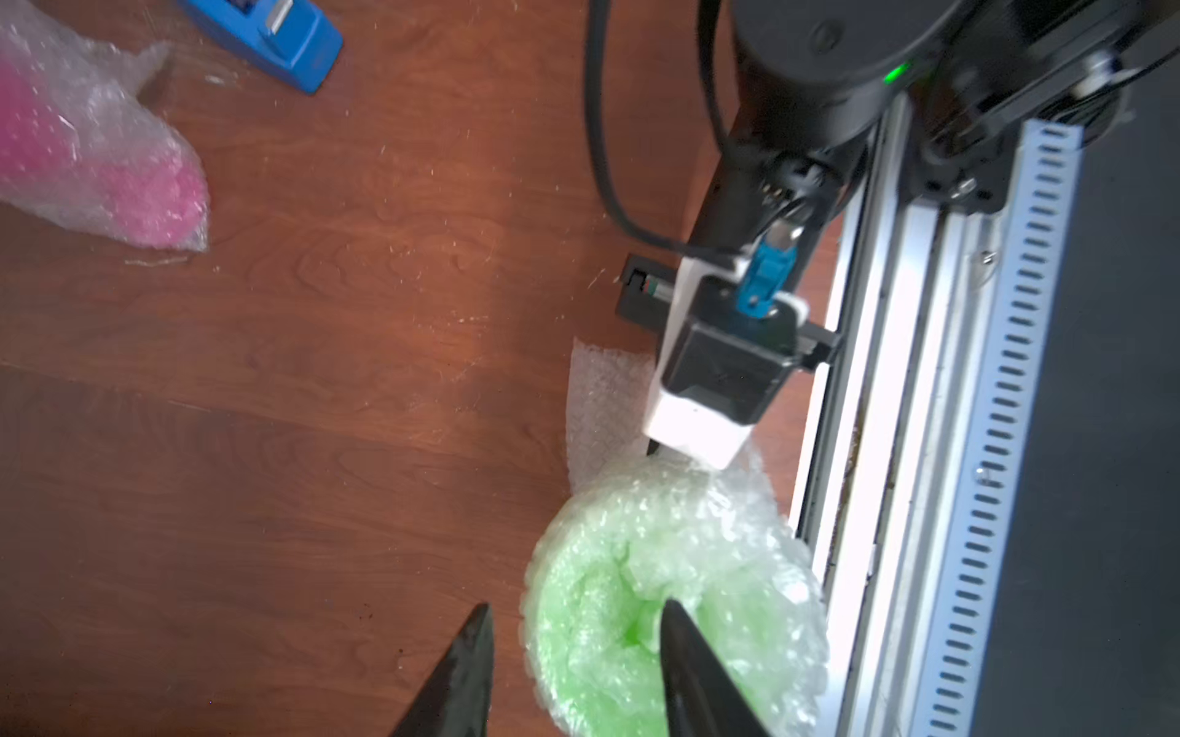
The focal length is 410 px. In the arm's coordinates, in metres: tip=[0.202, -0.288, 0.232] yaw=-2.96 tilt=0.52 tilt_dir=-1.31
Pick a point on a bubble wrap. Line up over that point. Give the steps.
Bubble wrap: at (670, 528)
Going straight down, the gripper lands at: (589, 542)
Gap right in the picture ≈ 0.027 m
Gap up in the picture ≈ 0.005 m
Picture right, in the arm's axes = (cos(yaw), sin(yaw)) = (cos(-2.96), sin(-2.96)) = (-0.984, -0.181)
Picture up, in the arm's axes = (-sin(yaw), cos(yaw)) = (0.181, -0.984)
Move = gap right × picture right + gap up × picture up = 0.027 × (-0.984, -0.181) + 0.005 × (0.181, -0.984) = (-0.026, -0.010) m
Target = tip + move = (0.202, -0.288) + (-0.026, -0.010) = (0.176, -0.298) m
Length of the move = √((-0.026)² + (-0.010)²) = 0.028 m
Lined up before moving (within 0.02 m)? 0.028 ≥ 0.02, so no
